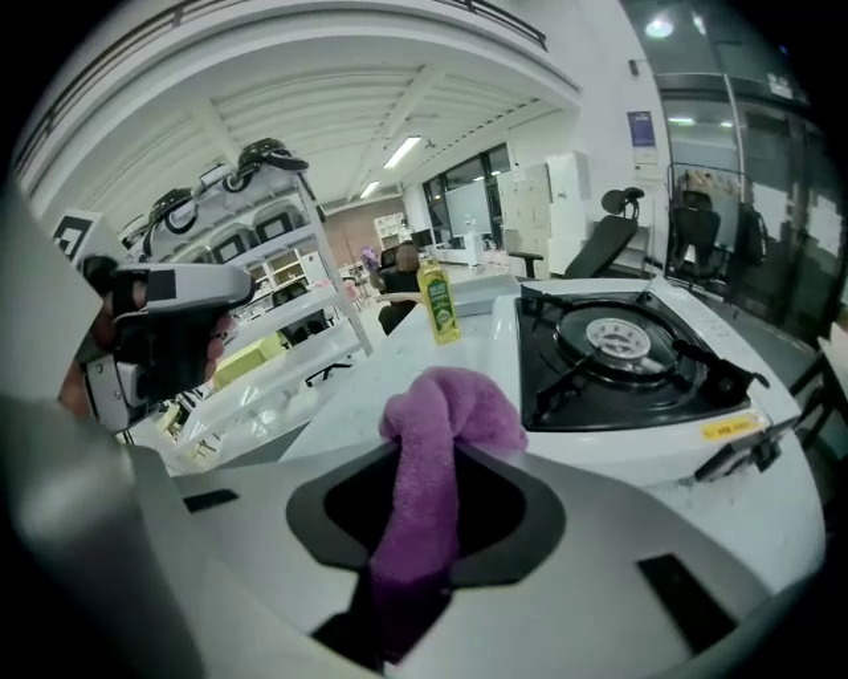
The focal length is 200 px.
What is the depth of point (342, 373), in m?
2.06
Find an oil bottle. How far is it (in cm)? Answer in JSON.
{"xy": [439, 304], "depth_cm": 34.3}
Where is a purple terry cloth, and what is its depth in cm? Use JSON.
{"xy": [444, 418], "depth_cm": 9.4}
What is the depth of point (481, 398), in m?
0.11
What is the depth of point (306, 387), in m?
2.01
